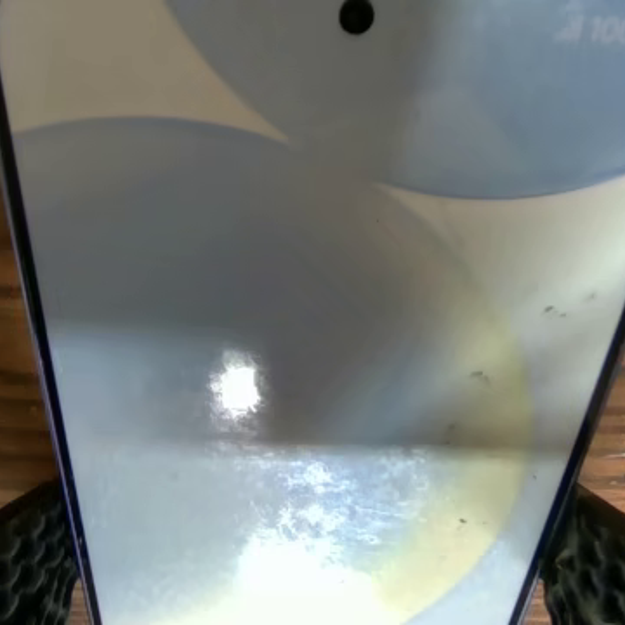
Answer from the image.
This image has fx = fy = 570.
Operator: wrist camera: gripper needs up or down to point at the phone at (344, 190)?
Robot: up
